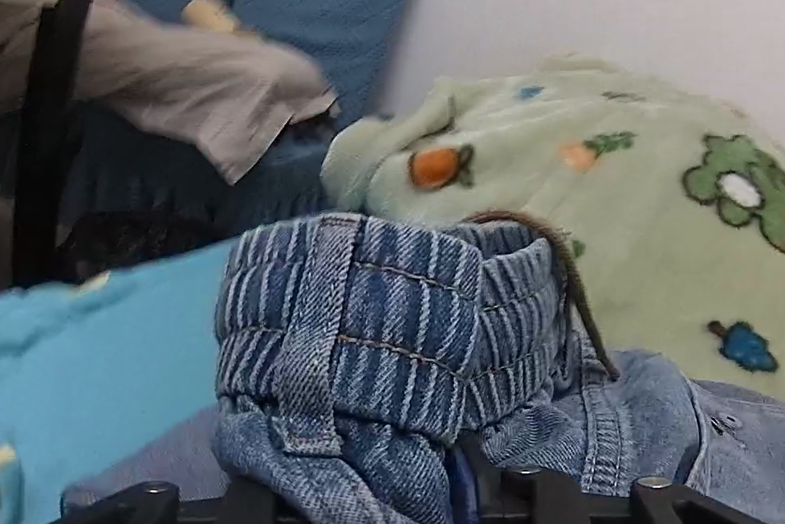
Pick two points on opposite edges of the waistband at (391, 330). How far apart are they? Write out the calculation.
True size ≈ 3.8 cm
Edge pixels: (389, 221), (394, 425)
Size in the image = sqrt((394 - 389)^2 + (425 - 221)^2) = 204 px
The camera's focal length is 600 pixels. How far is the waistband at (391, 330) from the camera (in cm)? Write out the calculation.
Depth = focal length * true size / size in the image = 600 * 3.8 / 204 = 11.2 cm
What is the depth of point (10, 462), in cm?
17.0
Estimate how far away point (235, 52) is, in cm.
70.5
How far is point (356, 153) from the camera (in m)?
0.505
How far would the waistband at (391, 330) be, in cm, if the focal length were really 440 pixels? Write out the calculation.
Depth = focal length * true size / size in the image = 440 * 3.8 / 204 = 8.2 cm
